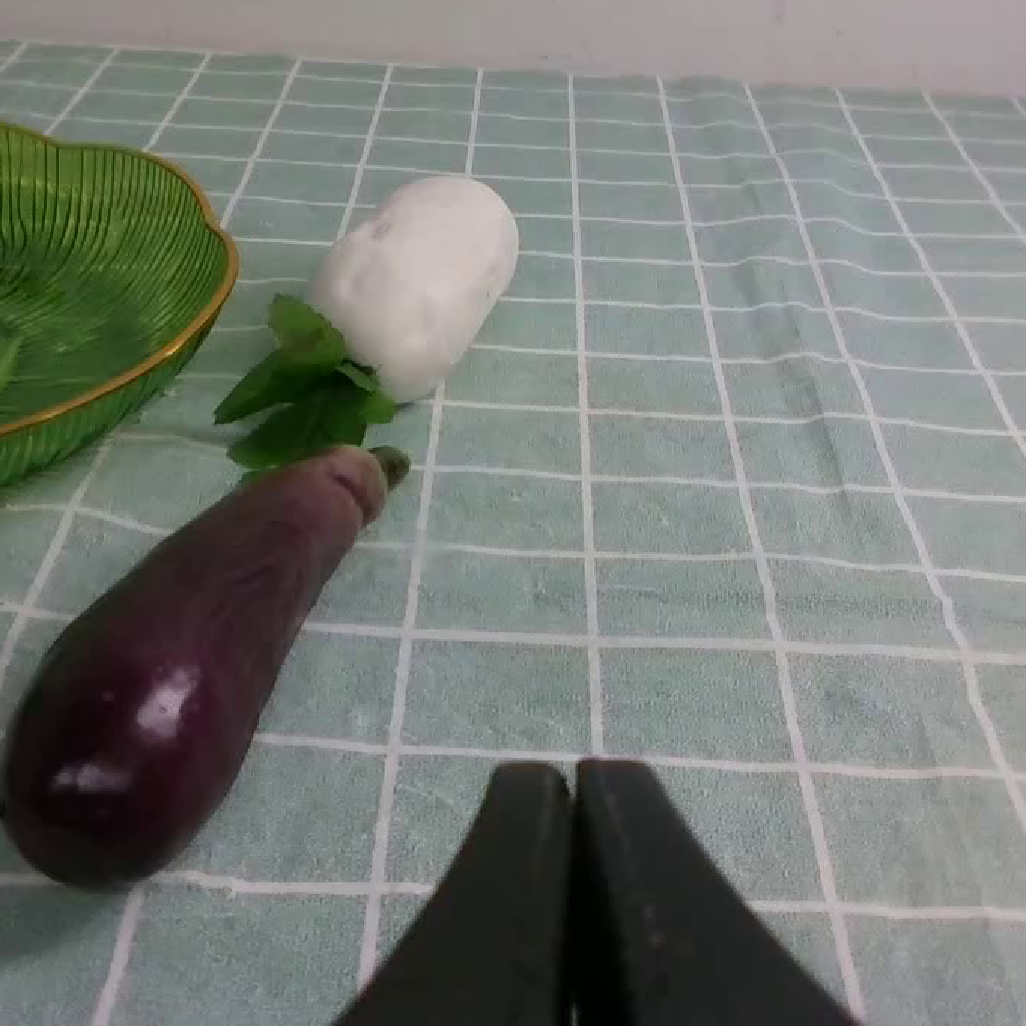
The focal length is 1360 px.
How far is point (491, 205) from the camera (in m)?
0.478
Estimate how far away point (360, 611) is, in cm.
35.5
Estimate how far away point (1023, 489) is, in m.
0.421
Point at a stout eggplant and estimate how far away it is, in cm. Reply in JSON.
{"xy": [128, 737], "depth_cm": 26.1}
